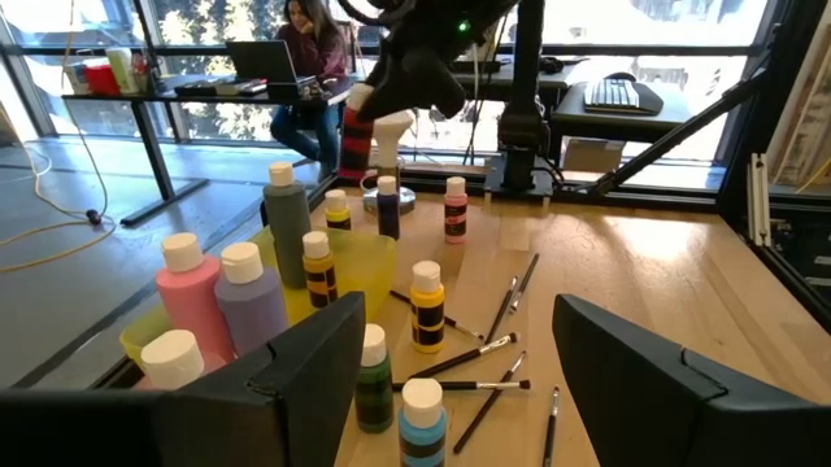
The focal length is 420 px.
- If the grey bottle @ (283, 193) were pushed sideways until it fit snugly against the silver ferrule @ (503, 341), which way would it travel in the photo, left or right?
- right
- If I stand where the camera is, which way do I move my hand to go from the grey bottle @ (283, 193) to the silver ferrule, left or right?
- right
